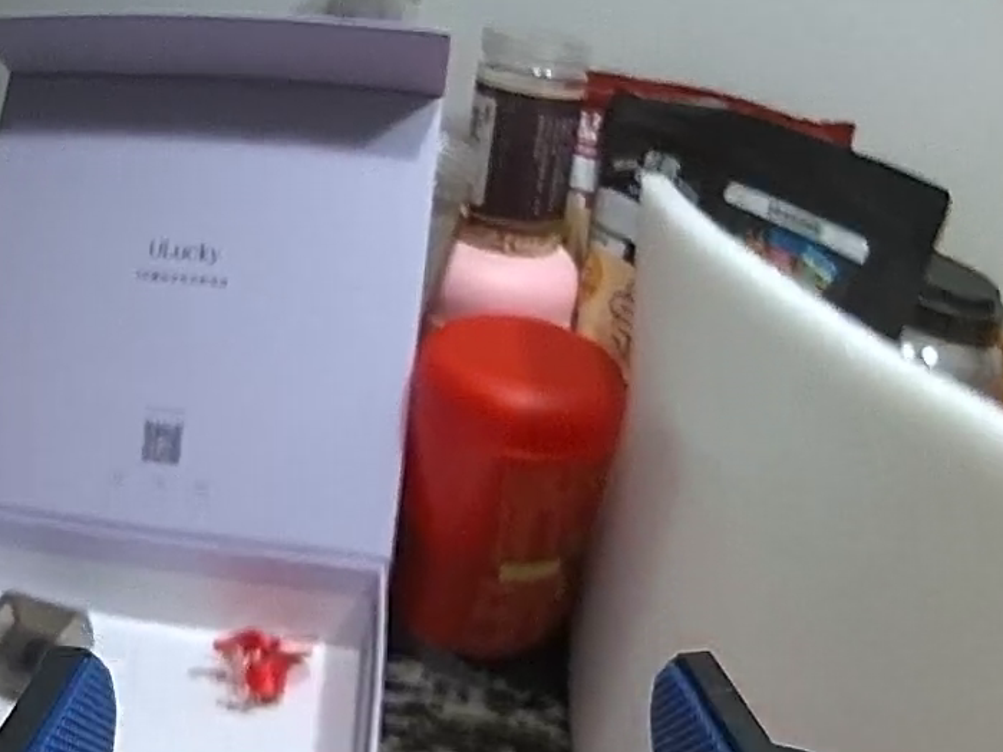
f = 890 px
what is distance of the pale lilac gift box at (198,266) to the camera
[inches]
15.8 inches
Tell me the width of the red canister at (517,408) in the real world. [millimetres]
90 millimetres
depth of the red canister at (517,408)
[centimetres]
36.8 centimetres
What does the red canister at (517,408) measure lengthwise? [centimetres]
16.8 centimetres
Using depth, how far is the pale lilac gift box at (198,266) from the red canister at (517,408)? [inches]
6.3 inches
